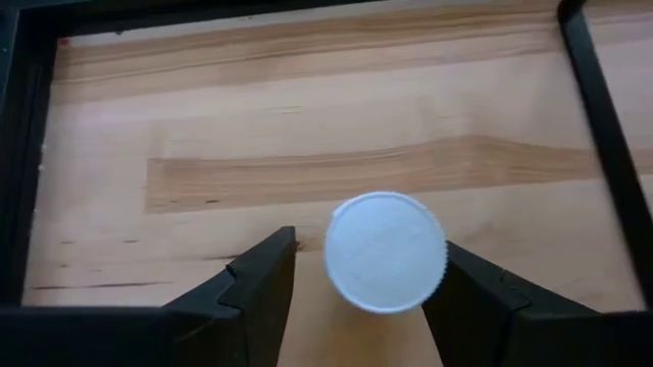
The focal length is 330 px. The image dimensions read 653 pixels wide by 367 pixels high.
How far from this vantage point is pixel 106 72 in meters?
0.16

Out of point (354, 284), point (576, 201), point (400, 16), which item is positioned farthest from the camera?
point (400, 16)

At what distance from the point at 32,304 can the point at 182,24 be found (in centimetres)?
14.3

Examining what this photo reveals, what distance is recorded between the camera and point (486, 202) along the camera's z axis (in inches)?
5.39

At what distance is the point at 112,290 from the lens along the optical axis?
13.8cm

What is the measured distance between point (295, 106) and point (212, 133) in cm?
4.0

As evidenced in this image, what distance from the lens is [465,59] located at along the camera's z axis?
150 mm

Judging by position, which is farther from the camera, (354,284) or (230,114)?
(230,114)

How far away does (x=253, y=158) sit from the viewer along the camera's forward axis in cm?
14.8

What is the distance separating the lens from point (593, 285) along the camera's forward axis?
12.7cm

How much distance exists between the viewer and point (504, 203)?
0.14m

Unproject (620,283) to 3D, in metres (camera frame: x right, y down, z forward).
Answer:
(0.113, 0.038, 0.126)

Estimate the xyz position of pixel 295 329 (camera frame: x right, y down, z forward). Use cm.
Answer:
(-1.3, 5.8, 13.2)

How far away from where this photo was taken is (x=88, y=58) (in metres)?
0.16

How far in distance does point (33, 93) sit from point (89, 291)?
0.10 m

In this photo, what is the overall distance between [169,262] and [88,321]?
11.7cm

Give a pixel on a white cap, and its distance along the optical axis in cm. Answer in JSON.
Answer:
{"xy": [386, 253], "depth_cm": 7.0}

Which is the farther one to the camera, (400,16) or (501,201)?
(400,16)
